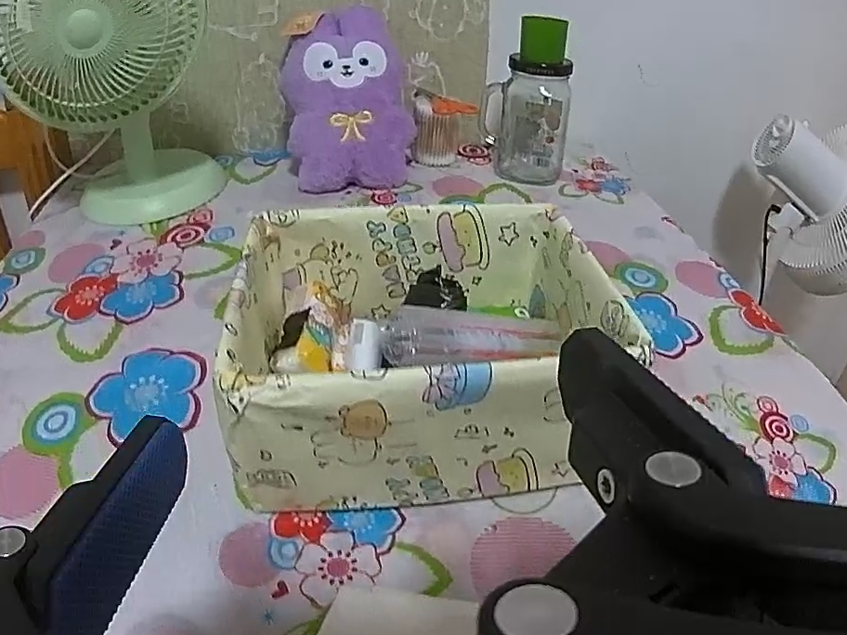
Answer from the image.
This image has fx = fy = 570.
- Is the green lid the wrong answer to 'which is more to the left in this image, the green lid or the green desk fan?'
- Yes
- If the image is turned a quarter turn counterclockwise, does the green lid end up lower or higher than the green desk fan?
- Higher
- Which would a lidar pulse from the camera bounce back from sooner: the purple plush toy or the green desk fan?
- The green desk fan
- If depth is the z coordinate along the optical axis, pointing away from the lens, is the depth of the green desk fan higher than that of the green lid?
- No
